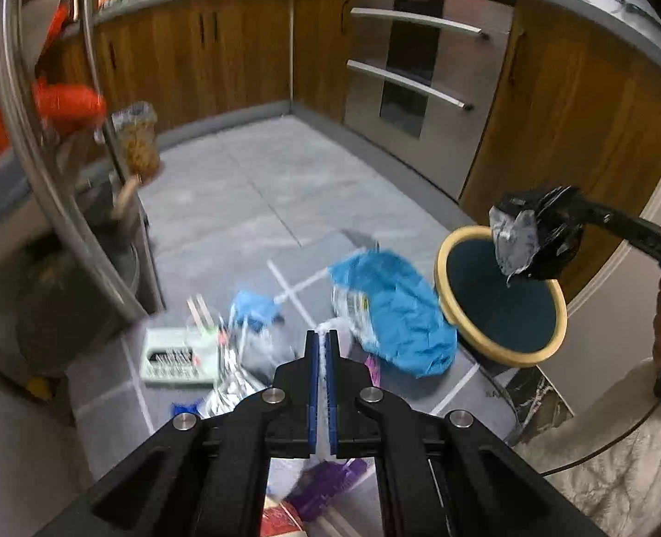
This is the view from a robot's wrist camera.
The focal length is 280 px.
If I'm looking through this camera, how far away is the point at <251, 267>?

71.2 cm.

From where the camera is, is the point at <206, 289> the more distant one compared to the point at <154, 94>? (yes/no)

No.

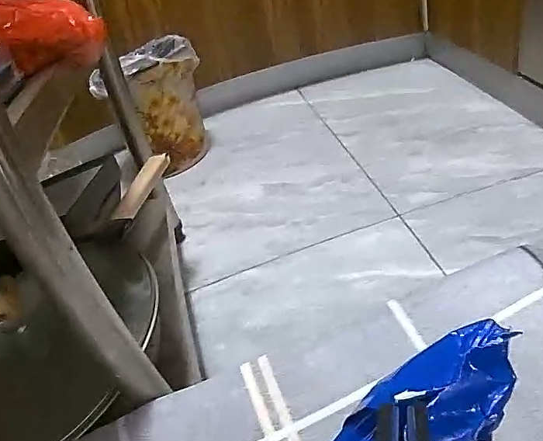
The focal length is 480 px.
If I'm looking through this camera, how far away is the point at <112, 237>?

60.4 cm.

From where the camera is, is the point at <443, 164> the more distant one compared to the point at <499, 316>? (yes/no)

Yes.

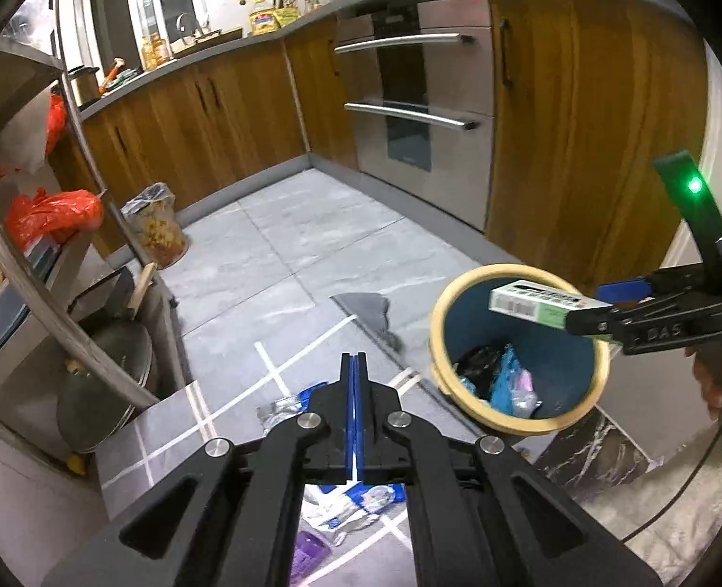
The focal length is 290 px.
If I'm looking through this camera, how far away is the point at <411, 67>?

57.9 cm.

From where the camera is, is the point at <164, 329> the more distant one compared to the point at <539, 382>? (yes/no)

Yes.

